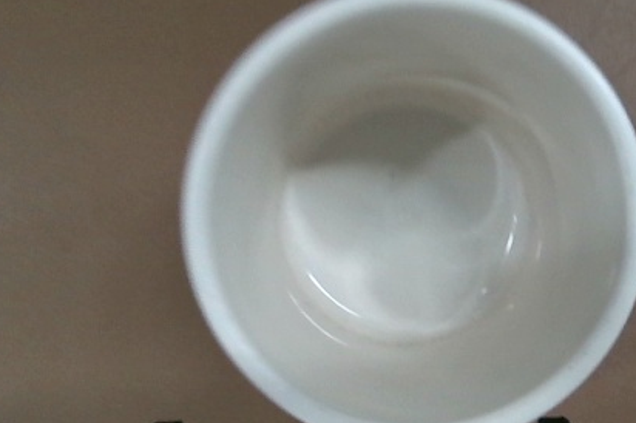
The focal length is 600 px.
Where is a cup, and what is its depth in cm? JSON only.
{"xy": [417, 184], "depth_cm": 20.9}
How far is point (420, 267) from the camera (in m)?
0.208
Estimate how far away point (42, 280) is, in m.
0.209
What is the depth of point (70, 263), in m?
0.209
